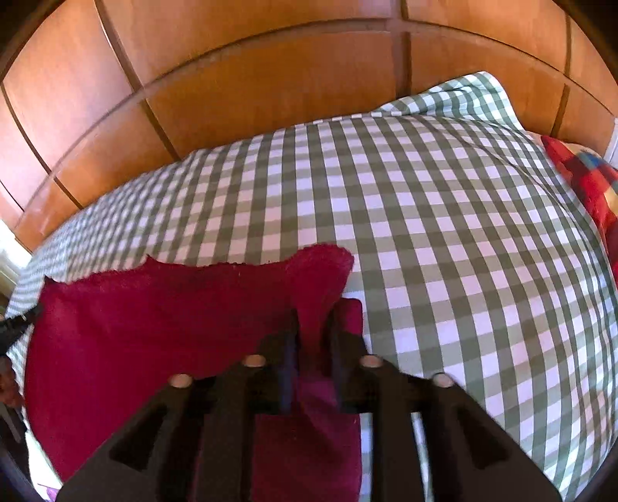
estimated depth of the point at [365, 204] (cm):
18.4
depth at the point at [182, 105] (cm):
27.7
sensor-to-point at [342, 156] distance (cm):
22.2
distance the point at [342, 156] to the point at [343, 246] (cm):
10.9
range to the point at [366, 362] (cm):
7.5
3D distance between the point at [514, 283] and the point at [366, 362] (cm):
13.8
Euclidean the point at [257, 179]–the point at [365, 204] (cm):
10.9
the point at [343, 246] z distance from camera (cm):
16.6
